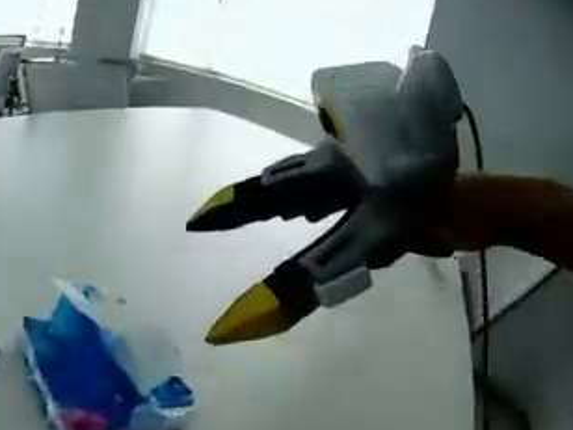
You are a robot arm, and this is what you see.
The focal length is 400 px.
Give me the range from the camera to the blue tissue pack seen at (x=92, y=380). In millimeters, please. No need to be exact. Approximately 235 mm.
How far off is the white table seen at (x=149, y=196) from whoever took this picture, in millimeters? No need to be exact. Approximately 564 mm.
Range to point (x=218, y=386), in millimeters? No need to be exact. Approximately 293 mm.
